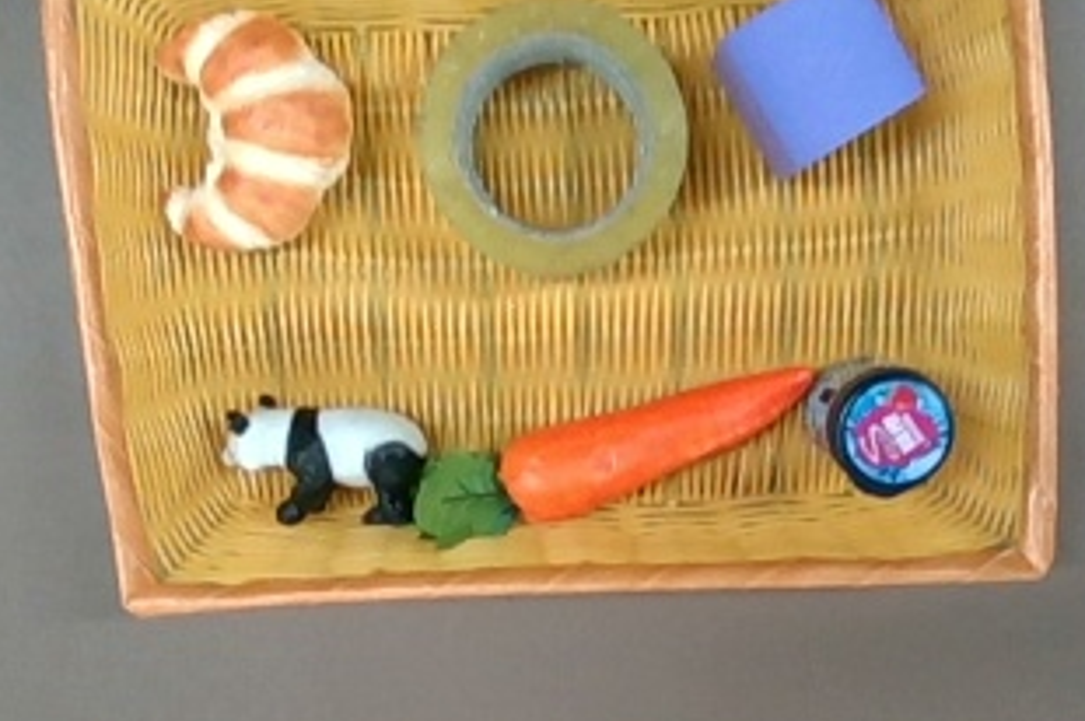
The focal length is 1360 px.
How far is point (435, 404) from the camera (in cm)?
62.6
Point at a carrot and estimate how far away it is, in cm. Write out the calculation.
Location: (575, 467)
Edge pixels: (506, 487), (787, 412)
Apparent size = √((787 − 506)² + (487 − 412)²) = 291 px
Real size ≈ 12.8 cm
Depth = focal length × real size / apparent size = 1360 × 12.8 / 291 = 59.8 cm
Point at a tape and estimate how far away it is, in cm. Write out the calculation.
Location: (530, 36)
Edge pixels: (554, 1), (554, 274)
Apparent size = 274 − 1 = 273 px
Real size ≈ 11.2 cm
Depth = focal length × real size / apparent size = 1360 × 11.2 / 273 = 55.8 cm
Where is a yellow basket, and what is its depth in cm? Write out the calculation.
Location: (904, 250)
Edge pixels: (75, 266), (1050, 220)
Apparent size = √((1050 − 75)² + (266 − 220)²) = 976 px
Real size ≈ 40.0 cm
Depth = focal length × real size / apparent size = 1360 × 40.0 / 976 = 55.7 cm
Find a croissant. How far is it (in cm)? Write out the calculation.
Location: (281, 117)
Edge pixels: (251, 11), (263, 245)
Apparent size = √((263 − 251)² + (245 − 11)²) = 234 px
Real size ≈ 9.7 cm
Depth = focal length × real size / apparent size = 1360 × 9.7 / 234 = 56.4 cm
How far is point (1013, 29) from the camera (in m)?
0.540
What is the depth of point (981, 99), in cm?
56.2
